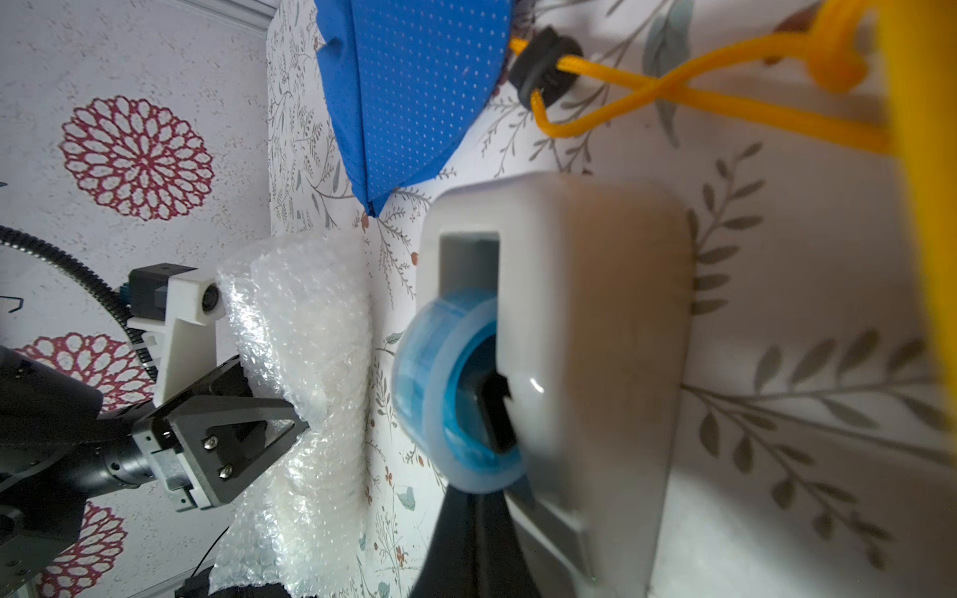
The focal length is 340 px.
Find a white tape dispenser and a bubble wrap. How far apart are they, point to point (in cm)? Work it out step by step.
White tape dispenser: pixel (540, 356), depth: about 6.3 cm
Bubble wrap: pixel (294, 289), depth: about 18.7 cm
Offset in the image plane: about 11.4 cm
Depth offset = 18.7 - 6.3 = 12.4 cm
Straight-line distance = sqrt(offset in the image plane^2 + depth offset^2) = sqrt(11.4^2 + 12.4^2) = 16.8 cm
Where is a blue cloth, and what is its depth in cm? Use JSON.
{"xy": [410, 59], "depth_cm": 14.0}
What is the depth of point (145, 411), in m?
0.232
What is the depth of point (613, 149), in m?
0.099
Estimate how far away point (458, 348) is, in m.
0.071
